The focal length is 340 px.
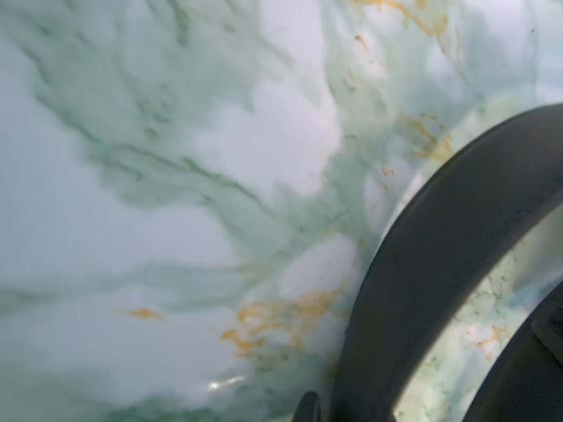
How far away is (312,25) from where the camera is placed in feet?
0.251

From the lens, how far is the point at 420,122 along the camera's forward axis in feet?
0.305

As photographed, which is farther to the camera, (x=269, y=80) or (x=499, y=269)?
(x=499, y=269)

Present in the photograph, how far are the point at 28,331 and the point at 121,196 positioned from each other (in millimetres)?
28

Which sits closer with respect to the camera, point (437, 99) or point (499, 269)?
point (437, 99)

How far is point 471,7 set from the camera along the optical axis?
9.1cm

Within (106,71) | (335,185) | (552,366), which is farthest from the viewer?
(552,366)

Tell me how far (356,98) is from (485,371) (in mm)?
127

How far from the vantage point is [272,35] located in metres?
0.074

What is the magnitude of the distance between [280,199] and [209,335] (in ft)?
0.114

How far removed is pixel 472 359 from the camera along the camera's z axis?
129 mm

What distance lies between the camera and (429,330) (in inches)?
2.49

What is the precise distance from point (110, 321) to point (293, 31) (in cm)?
6.9

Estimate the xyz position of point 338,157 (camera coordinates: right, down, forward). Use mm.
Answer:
(15, -13, 86)

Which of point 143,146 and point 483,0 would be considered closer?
point 143,146

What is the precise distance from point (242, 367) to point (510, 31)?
0.123 m

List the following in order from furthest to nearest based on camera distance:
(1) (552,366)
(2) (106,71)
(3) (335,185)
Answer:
1. (1) (552,366)
2. (3) (335,185)
3. (2) (106,71)

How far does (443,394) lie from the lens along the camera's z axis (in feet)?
0.416

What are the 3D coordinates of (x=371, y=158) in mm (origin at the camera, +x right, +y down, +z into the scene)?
(25, -13, 90)

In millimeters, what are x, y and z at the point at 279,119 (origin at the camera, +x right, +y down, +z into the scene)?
(0, -20, 78)

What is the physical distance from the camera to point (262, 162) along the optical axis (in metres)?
0.079

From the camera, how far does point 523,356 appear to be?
4.54 inches

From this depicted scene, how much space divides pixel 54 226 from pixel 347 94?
0.065 meters
